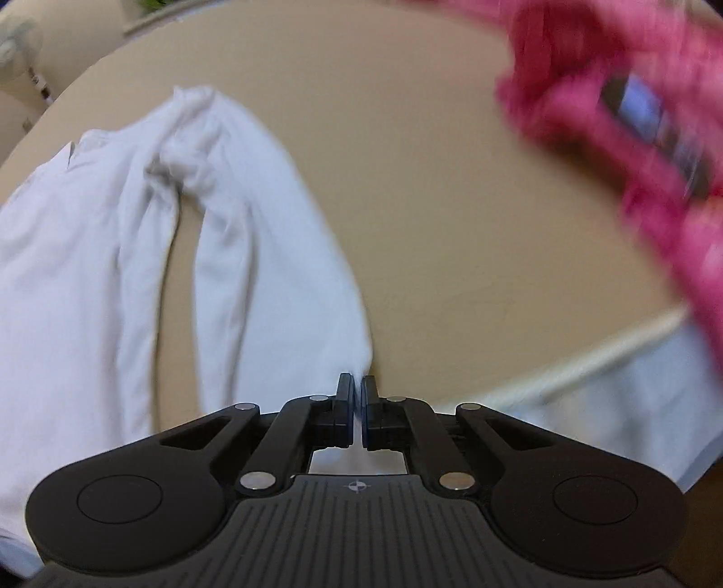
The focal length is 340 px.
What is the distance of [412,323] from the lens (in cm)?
18.2

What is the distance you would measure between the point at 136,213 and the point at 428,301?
0.254 metres

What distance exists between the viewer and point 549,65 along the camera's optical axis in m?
0.225

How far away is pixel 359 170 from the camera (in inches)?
9.76

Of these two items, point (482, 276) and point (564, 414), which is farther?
point (482, 276)

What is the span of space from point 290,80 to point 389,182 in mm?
244

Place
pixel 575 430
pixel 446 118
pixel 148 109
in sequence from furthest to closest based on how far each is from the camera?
pixel 148 109, pixel 446 118, pixel 575 430

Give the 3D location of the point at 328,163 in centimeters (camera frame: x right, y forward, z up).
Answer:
(-2.4, 25.4, 11.4)

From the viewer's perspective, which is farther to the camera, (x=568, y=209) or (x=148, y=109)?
(x=148, y=109)

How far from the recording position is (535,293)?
18.7cm

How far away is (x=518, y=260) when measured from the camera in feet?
0.654

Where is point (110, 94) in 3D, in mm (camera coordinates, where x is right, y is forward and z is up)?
(-532, 468, 454)

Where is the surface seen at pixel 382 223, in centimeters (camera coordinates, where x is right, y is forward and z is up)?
(1.6, 21.8, 5.5)

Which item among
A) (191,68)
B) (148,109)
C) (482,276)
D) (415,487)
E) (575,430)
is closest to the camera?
(415,487)

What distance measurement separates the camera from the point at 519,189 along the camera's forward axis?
233 millimetres

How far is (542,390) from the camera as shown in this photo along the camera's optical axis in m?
0.157

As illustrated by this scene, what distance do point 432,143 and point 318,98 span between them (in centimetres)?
14.6

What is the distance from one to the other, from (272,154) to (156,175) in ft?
0.387

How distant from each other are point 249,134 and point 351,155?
108 mm

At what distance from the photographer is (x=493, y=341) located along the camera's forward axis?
0.174 meters

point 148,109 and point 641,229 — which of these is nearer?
point 641,229

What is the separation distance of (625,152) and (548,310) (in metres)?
0.167

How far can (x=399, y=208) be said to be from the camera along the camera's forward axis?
22.5 cm
